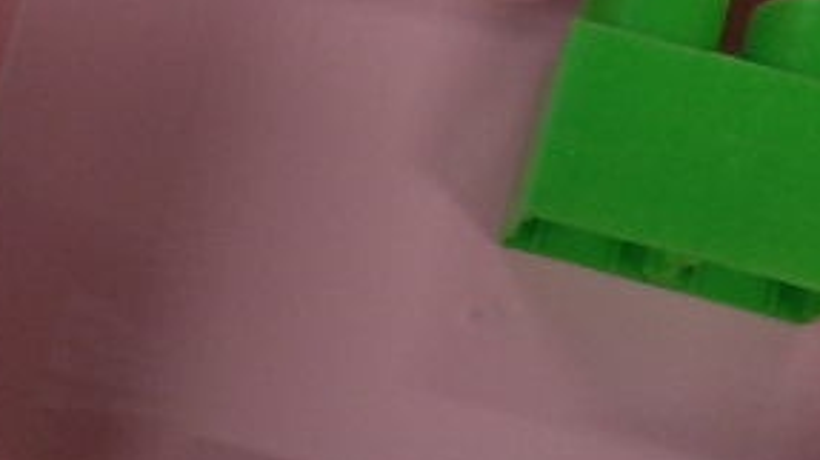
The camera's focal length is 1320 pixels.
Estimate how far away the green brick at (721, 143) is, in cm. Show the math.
Real size ≈ 5.5 cm
Endpoints: (683, 289), (757, 10)
Size in the image = √((757 − 683)² + (289 − 10)²) = 289 px
Distance = focal length × real size / size in the image = 1320 × 5.5 / 289 = 25.1 cm
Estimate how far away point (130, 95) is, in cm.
28.0
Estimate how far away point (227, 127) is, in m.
0.278
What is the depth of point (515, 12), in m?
0.275
